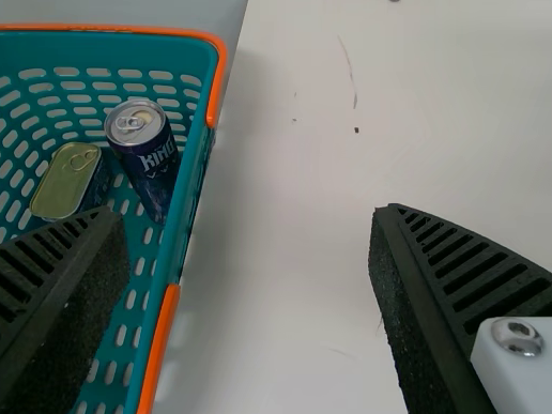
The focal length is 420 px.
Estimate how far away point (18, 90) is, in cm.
43.9
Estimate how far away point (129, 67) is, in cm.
42.9
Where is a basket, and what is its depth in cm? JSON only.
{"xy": [24, 89], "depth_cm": 44.2}
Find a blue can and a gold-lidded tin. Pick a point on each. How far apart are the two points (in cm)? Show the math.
Blue can: pixel (138, 127), depth ≈ 37.2 cm
Gold-lidded tin: pixel (74, 185), depth ≈ 46.6 cm
Gap in the image plane ≈ 11.6 cm
Depth gap = 46.6 - 37.2 = 9.4 cm
Straight-line distance = √(gap in the image plane² + depth gap²) = √(11.6² + 9.4²) = 14.9 cm
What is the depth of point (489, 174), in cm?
35.9
